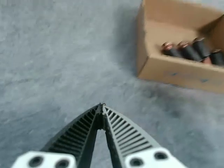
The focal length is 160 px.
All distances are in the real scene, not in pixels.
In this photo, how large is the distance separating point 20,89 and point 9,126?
4.6 cm

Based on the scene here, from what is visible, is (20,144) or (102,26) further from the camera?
(102,26)

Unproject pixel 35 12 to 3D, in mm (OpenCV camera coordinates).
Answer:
(-130, -121, 270)

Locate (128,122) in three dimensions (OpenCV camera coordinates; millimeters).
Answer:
(11, 26, 105)

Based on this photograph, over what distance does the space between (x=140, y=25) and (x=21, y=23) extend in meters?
0.190

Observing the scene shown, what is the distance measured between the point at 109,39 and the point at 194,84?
14.8 cm

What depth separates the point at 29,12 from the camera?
0.267 meters

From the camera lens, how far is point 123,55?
0.823 ft

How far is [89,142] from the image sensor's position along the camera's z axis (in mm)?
95

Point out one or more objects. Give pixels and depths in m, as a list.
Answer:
- box [175, 71]: 0.209 m

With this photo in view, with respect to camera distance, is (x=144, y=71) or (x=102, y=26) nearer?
(x=144, y=71)

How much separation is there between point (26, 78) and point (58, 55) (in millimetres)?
55

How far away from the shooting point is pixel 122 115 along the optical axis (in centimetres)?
11.3

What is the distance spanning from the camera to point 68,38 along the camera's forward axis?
251mm

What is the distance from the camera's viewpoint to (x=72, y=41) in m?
0.249

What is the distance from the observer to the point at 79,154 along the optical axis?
8.1 centimetres

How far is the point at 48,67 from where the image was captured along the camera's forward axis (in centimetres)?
21.5

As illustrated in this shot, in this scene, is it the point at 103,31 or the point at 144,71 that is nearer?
the point at 144,71
